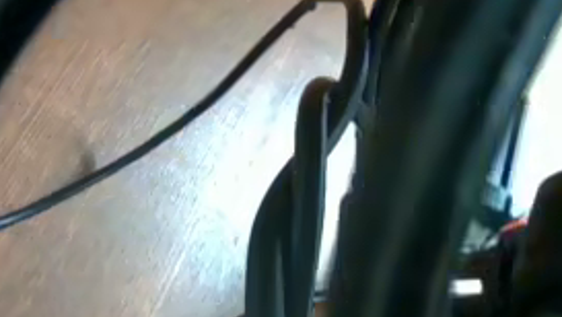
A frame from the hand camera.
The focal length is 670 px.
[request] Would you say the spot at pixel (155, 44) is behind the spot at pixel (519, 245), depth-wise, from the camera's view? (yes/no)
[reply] Yes.
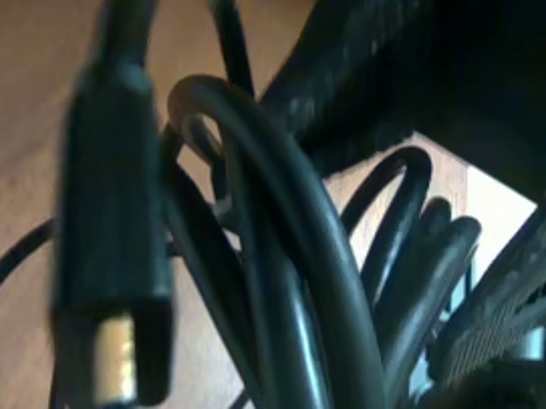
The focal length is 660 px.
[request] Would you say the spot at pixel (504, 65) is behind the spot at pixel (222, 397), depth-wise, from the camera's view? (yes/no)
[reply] No.
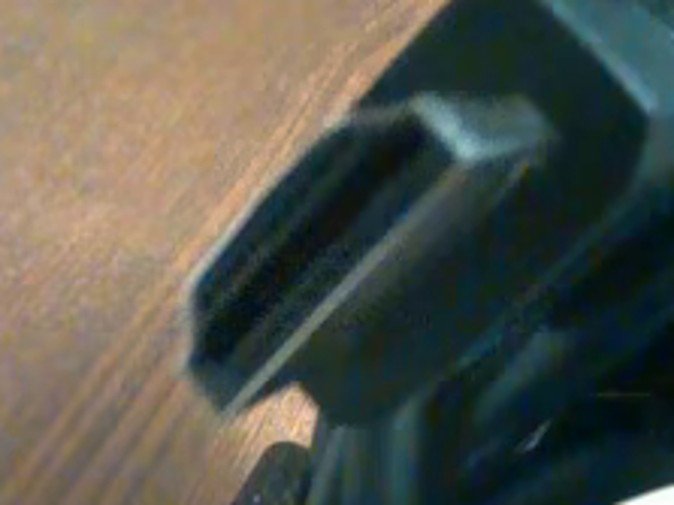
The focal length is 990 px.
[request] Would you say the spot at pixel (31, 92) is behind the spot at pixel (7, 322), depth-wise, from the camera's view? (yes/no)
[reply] Yes.
